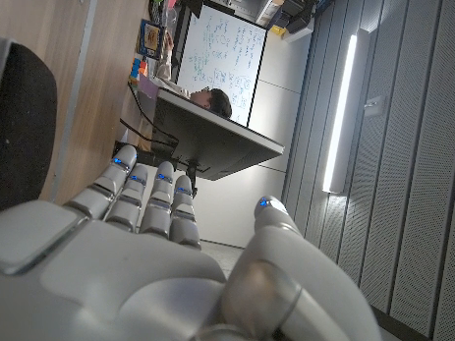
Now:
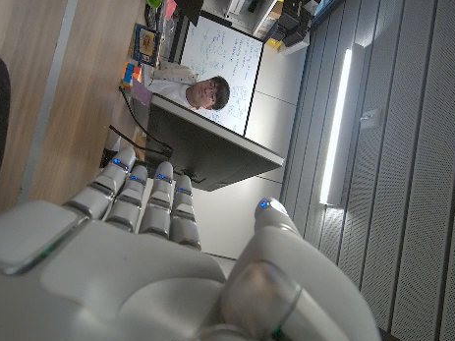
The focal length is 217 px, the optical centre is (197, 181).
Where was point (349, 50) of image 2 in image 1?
[354, 36]
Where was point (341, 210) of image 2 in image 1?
[344, 198]
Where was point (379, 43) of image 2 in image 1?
[386, 27]
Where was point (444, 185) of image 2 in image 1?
[446, 171]
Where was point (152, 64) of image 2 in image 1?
[157, 58]
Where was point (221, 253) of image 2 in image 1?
[228, 241]
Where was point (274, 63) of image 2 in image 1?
[278, 51]
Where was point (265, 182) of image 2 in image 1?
[269, 171]
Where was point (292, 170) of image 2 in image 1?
[296, 159]
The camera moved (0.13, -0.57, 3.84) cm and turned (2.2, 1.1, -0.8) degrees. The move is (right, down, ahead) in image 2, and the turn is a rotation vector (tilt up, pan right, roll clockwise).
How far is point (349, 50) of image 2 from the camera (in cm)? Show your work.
Match in image 1: (354, 36)
Lens distortion: small, but non-square pixels can throw off triangulation
Estimated depth: about 180.9 cm
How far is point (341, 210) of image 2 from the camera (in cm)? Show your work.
Match in image 1: (344, 198)
Lens distortion: small
Without the rotation = (344, 198) rotated by (-2.2, -1.1, 0.8) degrees = (338, 208)
Shift in x = 338 - 341 = -3 px, too small to triangulate
Estimated depth: about 167.9 cm
